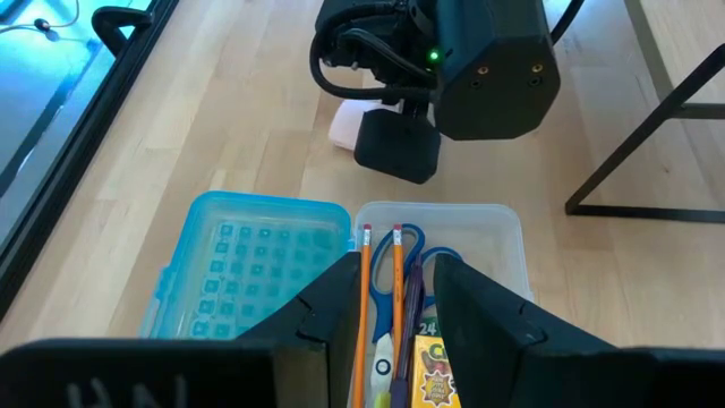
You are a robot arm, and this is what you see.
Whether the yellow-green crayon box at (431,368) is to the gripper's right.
yes

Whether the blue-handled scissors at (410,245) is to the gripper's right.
yes

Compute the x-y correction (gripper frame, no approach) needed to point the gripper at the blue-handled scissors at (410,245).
1.1 in right, then 3.3 in down

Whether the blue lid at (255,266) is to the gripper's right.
no

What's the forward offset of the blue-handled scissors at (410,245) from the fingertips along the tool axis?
7.5 in

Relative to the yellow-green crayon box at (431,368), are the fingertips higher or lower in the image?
higher

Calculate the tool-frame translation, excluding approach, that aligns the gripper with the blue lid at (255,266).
4.1 in left, then 3.9 in down

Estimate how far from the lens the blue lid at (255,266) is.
12.4 in

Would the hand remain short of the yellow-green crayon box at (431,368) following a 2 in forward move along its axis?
yes

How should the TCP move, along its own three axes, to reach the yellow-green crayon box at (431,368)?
1.3 in right, then 5.1 in down, then 3.8 in forward

